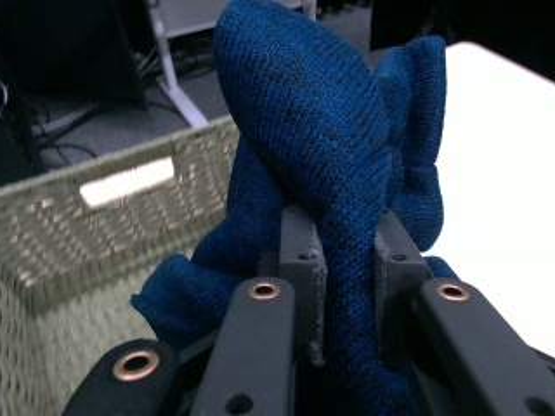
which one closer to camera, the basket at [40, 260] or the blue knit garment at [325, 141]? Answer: The blue knit garment is nearer.
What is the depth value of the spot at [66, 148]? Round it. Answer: Approximately 155 cm.
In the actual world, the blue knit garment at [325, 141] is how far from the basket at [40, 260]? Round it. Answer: 35 cm
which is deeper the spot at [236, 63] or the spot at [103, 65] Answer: It's the spot at [103, 65].
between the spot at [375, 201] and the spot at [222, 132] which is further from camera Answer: It's the spot at [222, 132].
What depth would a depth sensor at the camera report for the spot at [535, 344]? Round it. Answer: Its depth is about 33 cm.
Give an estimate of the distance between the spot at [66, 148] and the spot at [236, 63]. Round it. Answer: approx 169 cm
